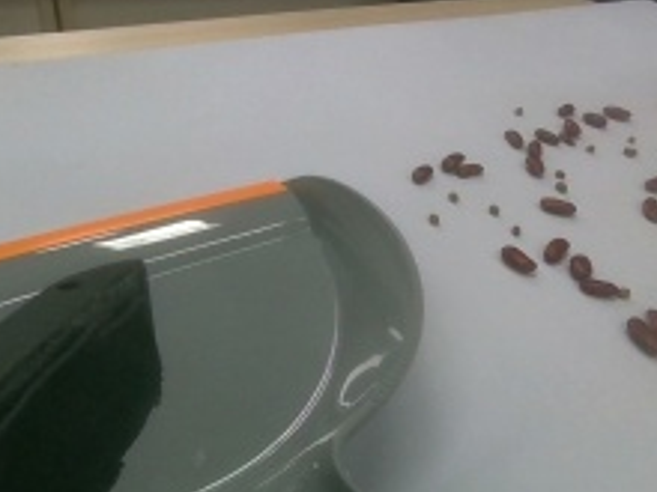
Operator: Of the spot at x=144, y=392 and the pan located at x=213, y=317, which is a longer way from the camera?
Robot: The pan located at x=213, y=317, by depth.
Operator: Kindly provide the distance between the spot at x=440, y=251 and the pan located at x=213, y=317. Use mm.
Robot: Looks like 95 millimetres.
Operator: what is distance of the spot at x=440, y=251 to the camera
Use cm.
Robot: Depth: 26 centimetres.
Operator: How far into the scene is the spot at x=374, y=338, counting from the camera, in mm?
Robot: It's about 216 millimetres away.
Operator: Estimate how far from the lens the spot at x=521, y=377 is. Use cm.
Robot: Its depth is about 21 centimetres.
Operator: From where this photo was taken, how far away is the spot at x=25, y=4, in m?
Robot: Close to 1.35 metres.
